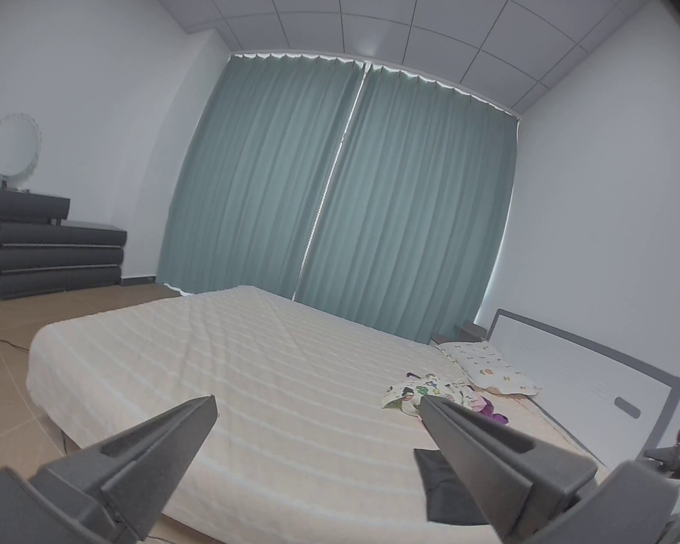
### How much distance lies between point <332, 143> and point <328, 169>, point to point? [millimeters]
266 millimeters.

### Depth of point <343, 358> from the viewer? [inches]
37.5 inches.

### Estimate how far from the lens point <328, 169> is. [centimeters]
195.3 centimeters.

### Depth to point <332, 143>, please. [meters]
1.937 meters.

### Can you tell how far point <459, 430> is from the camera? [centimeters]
6.1 centimeters.

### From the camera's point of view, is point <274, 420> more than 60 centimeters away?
Nope.

